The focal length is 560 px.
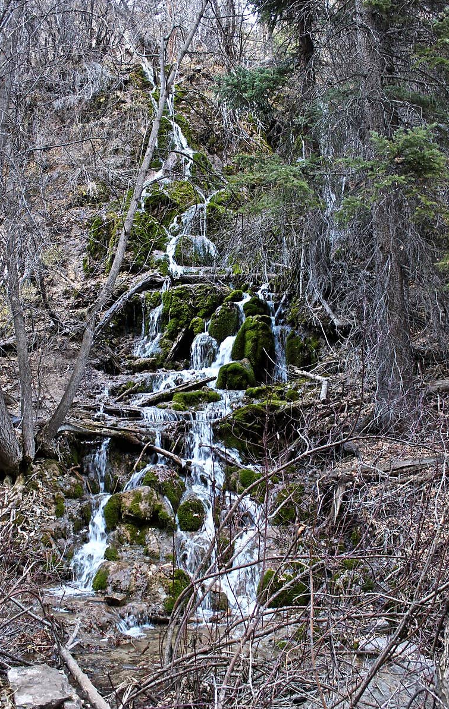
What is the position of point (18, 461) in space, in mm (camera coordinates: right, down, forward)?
(-2886, 1497, 7819)

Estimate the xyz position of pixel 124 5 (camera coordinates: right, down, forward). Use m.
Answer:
(-1.92, -6.70, 10.88)

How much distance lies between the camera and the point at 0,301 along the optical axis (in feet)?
24.4

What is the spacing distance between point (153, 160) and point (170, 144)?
0.86 metres

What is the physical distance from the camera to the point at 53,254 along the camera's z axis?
932 centimetres

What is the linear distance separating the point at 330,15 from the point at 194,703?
1018 centimetres

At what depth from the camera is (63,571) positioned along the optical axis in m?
6.99

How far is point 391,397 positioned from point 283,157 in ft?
16.9

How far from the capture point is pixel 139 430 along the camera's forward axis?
9.04m

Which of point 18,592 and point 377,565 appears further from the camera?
point 377,565

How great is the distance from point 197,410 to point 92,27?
7.53 metres

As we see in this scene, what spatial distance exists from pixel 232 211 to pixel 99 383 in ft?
14.8

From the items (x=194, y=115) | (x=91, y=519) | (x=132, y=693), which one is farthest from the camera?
(x=194, y=115)

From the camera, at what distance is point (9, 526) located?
6.03 metres

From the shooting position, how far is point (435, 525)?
4790 millimetres

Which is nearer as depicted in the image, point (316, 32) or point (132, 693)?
point (132, 693)

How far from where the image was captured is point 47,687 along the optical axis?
3.97 metres

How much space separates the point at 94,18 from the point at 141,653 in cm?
1043

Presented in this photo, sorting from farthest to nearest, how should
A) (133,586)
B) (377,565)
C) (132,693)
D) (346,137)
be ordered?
(346,137) → (133,586) → (377,565) → (132,693)

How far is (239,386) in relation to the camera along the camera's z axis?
35.3 ft

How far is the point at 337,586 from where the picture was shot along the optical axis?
17.1 feet

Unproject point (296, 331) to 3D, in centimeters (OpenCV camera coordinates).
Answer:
(151, -49, 1193)

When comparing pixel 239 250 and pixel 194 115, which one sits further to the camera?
pixel 194 115
